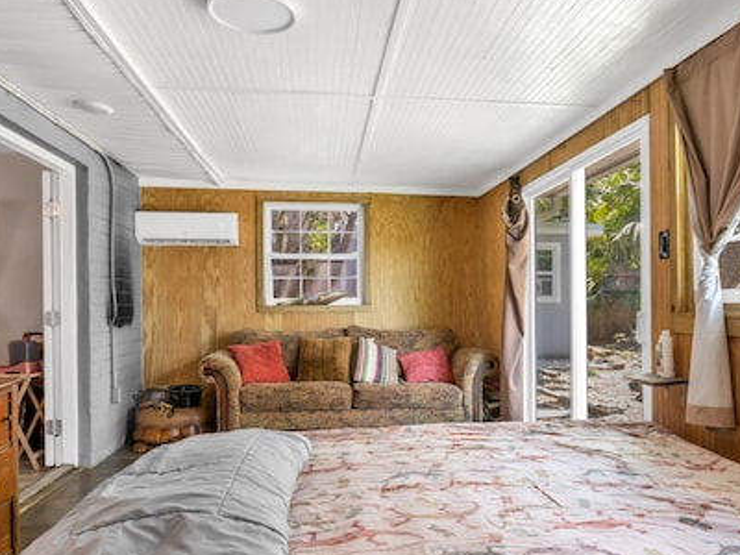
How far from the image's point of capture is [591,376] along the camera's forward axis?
4.25m

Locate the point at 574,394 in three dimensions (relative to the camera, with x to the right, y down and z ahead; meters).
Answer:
(1.48, 0.85, 3.83)

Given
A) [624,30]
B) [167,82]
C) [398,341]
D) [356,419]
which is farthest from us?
[398,341]

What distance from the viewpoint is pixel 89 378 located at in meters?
4.16

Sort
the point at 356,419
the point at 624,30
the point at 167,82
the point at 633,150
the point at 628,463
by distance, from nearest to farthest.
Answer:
the point at 628,463 → the point at 624,30 → the point at 167,82 → the point at 633,150 → the point at 356,419

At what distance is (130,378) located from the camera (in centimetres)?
496

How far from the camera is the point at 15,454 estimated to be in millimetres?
2443

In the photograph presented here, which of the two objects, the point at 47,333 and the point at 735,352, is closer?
the point at 735,352

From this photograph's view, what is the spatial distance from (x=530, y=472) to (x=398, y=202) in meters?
4.29

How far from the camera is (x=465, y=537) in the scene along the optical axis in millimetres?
1236

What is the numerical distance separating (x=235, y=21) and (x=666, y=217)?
2173 millimetres

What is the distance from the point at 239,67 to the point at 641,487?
264cm

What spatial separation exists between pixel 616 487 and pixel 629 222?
3.27m

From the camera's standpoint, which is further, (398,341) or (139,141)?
(398,341)

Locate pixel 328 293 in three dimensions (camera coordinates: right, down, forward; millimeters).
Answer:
(-411, 172, 5730)

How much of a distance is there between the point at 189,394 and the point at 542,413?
120 inches

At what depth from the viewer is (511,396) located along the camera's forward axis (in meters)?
4.51

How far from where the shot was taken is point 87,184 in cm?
431

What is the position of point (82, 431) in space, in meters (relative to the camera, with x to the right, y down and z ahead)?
(-2.09, 1.14, 4.13)

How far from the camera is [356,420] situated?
4571mm

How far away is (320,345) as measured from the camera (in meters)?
5.10

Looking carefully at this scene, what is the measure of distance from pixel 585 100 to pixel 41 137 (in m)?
3.33

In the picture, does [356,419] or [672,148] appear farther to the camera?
[356,419]
